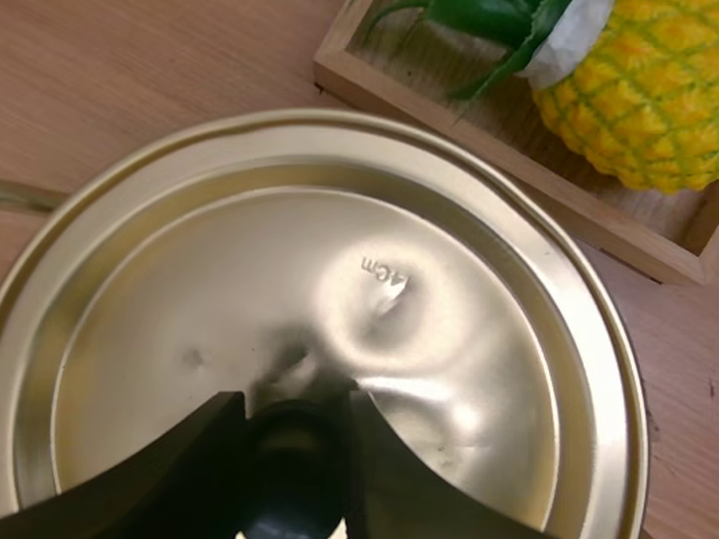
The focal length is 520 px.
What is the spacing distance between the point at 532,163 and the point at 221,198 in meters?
0.107

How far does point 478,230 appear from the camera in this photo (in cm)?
13.2

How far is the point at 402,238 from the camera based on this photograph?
135mm

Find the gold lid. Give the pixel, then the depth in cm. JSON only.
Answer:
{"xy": [313, 270], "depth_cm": 13.6}

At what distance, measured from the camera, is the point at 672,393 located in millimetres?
211

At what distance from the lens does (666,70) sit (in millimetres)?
141

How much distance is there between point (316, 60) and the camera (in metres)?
0.177

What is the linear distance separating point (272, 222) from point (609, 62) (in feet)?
0.339

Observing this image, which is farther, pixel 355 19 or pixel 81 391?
pixel 355 19

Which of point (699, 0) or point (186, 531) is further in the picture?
point (699, 0)

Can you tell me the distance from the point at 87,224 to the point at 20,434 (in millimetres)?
56

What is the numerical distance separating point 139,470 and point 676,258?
18.2 centimetres

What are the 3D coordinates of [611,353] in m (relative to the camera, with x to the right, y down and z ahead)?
(0.062, 0.021, 0.128)

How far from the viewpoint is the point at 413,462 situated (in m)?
0.088

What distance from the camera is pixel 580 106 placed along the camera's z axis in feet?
0.510

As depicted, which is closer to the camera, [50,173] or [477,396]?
[477,396]

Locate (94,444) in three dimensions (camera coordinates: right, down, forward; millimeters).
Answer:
(-70, 47, 135)

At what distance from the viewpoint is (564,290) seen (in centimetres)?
12.9
